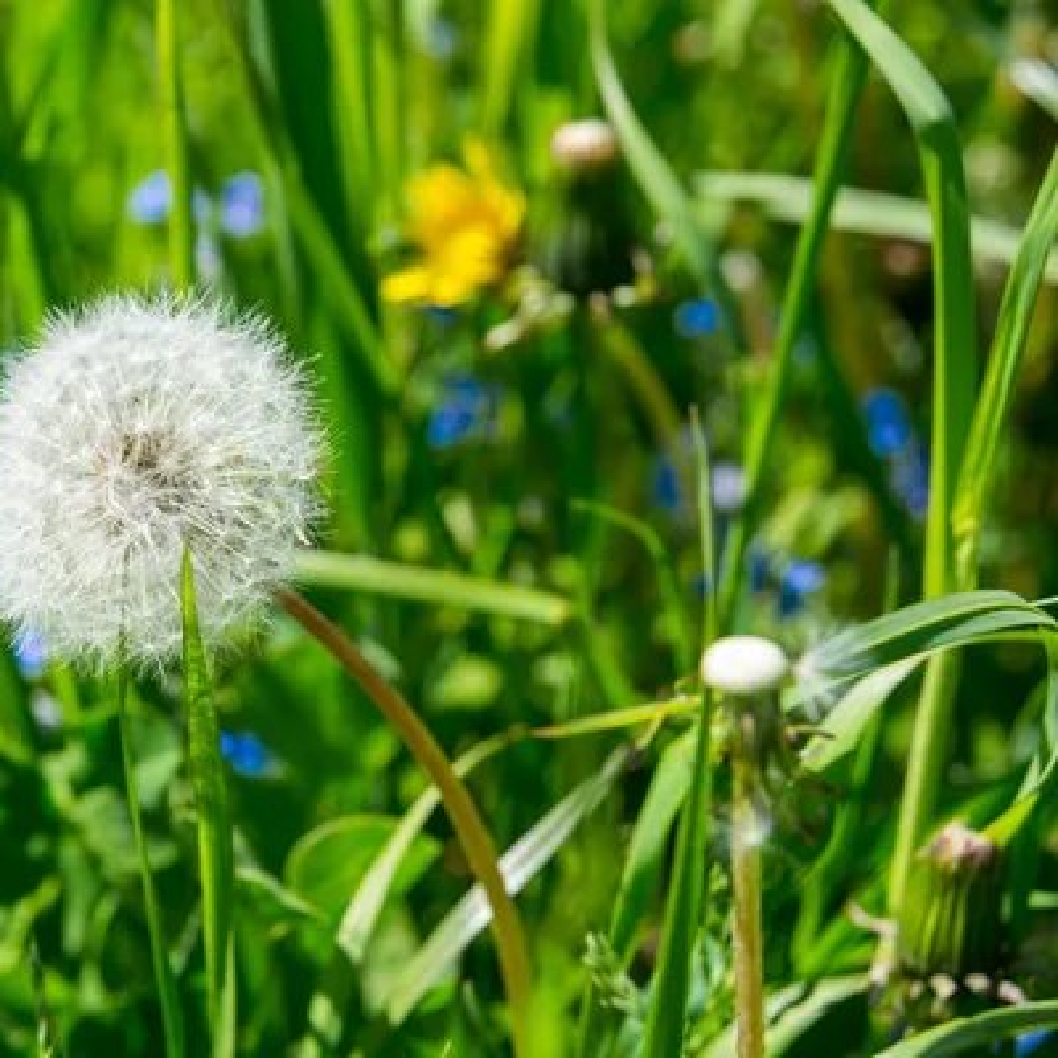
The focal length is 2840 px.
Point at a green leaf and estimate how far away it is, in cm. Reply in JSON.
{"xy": [429, 585], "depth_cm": 36.7}
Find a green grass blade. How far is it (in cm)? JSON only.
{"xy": [514, 876], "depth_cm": 36.0}
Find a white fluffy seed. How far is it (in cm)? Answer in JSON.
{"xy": [141, 477], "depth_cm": 32.0}
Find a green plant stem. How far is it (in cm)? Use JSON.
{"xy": [794, 305], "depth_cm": 37.1}
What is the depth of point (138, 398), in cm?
32.6
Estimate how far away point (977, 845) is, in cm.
33.6
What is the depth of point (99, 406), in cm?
32.5
